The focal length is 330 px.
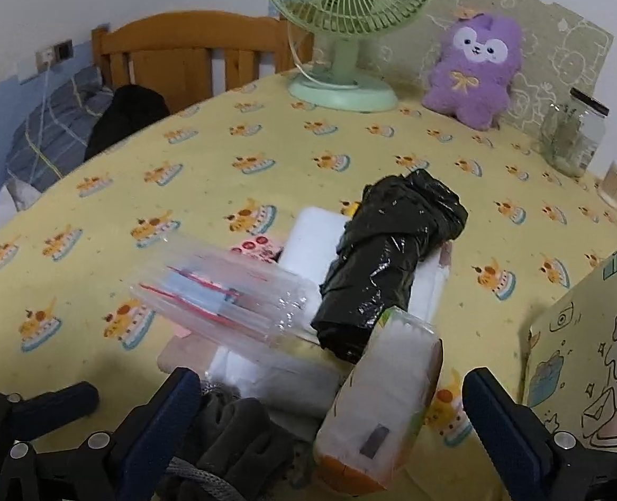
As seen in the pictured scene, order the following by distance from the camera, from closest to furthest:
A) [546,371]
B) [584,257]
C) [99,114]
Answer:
1. [546,371]
2. [584,257]
3. [99,114]

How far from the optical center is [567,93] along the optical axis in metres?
0.394

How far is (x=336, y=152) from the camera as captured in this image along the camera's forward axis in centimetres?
32.9

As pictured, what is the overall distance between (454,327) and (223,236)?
0.168m

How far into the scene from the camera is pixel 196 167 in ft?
0.960

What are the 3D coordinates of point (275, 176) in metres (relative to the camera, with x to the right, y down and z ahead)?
(-0.029, -0.066, 0.286)

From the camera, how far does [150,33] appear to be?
0.751 metres

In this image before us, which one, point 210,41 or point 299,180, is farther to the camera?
point 210,41

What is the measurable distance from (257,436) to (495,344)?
0.154 metres

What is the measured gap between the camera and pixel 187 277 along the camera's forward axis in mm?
159

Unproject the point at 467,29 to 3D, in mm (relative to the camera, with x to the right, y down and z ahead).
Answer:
(246, -368, 394)

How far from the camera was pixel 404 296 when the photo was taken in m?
0.131

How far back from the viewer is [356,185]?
0.285 m

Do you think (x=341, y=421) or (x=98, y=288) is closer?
(x=341, y=421)

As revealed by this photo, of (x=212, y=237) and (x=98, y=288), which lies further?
(x=212, y=237)

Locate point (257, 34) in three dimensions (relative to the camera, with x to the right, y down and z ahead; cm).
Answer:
(-12.4, -49.5, 62.2)

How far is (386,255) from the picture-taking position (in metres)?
0.127

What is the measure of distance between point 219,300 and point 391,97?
441mm

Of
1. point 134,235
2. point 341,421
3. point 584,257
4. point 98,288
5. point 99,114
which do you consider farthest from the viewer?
point 99,114

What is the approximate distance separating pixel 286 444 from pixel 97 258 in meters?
0.189

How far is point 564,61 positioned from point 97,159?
2.350 feet

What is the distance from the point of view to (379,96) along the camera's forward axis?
444mm

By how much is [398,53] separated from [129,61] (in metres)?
0.941
